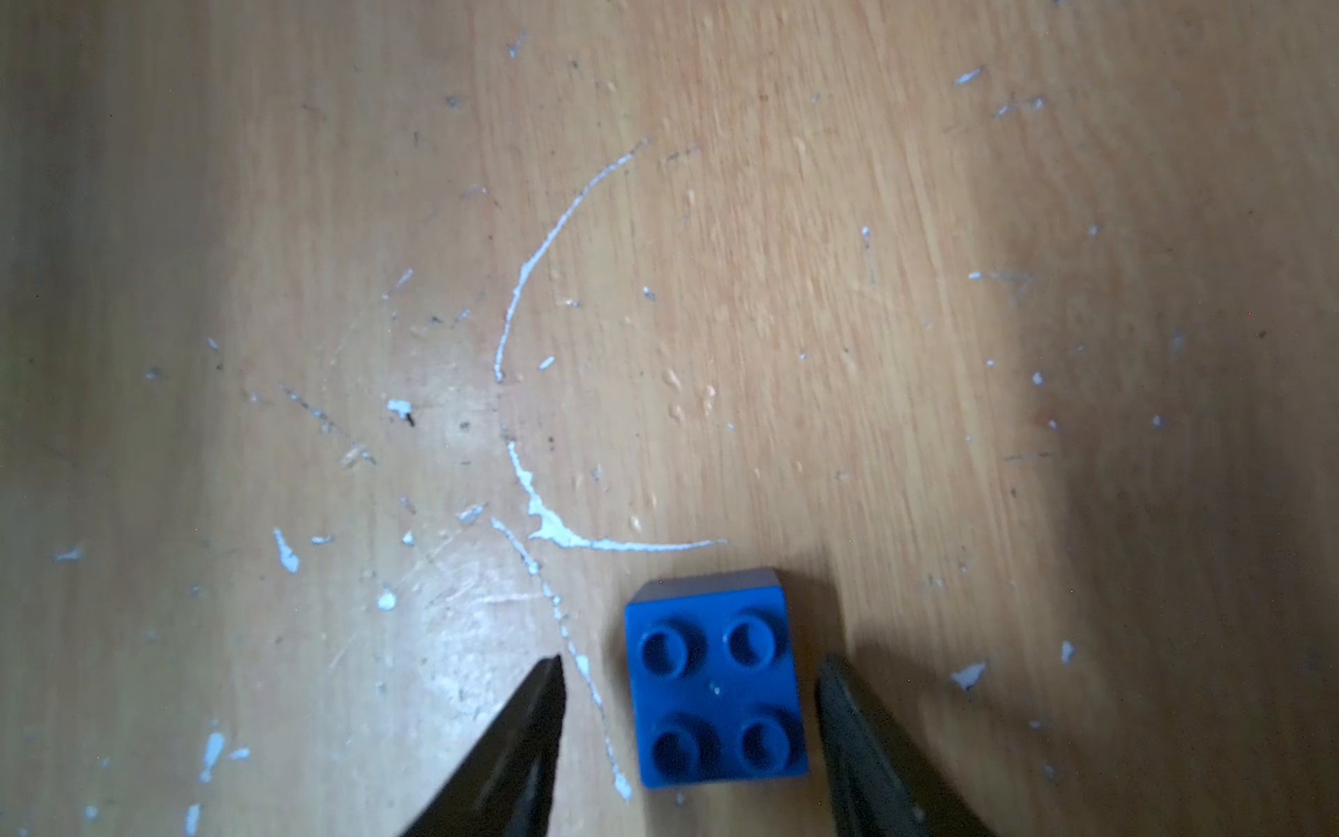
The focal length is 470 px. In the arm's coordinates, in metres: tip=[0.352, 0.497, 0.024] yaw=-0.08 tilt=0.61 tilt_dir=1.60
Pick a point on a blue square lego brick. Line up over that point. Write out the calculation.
Blue square lego brick: at (713, 696)
Spot straight below the gripper: (680, 682)
Offset right in the picture ≈ 0.007 m
Offset up in the picture ≈ 0.000 m
Picture right, in the arm's axes = (cos(yaw), sin(yaw)) = (cos(-0.08), sin(-0.08)) = (0.997, -0.080)
Picture up, in the arm's axes = (-sin(yaw), cos(yaw)) = (0.080, 0.997)
Move = offset right × picture right + offset up × picture up = 0.007 × (0.997, -0.080) + 0.000 × (0.080, 0.997) = (0.007, -0.001) m
Target = tip + move = (0.352, 0.497) + (0.007, -0.001) = (0.359, 0.496) m
Distance to move = √(0.007² + (-0.001)²) = 0.007 m
Already lined up (within 0.02 m)? 0.007 < 0.02, so yes
